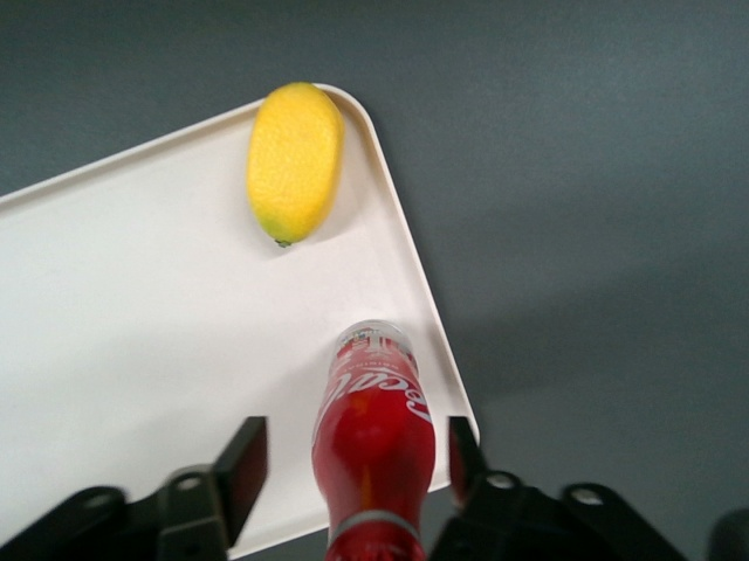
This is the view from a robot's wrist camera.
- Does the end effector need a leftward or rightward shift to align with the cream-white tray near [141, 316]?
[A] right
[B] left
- [B] left
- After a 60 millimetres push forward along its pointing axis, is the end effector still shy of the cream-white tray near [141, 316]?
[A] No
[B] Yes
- [B] Yes
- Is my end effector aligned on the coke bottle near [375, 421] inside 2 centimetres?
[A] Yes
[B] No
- [A] Yes
